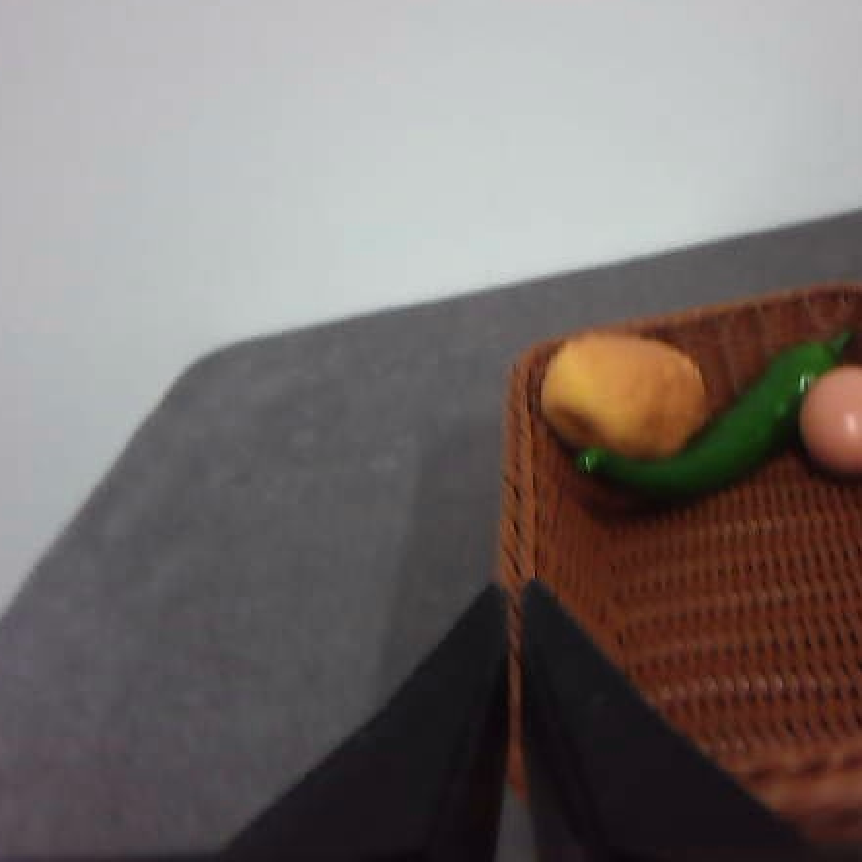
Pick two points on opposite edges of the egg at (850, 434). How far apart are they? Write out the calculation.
Physical size ≈ 4.9 cm
Edges: (850, 366), (850, 475)
Size in the image = 475 - 366 = 109 px
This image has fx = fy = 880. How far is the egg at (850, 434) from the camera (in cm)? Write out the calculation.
Depth = focal length · physical size / size in the image = 880 · 4.9 / 109 = 39.6 cm
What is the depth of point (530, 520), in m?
0.326
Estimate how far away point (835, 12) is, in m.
0.681
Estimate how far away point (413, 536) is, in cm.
44.7
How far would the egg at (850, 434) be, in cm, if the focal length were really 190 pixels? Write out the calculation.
Depth = focal length · physical size / size in the image = 190 · 4.9 / 109 = 8.5 cm
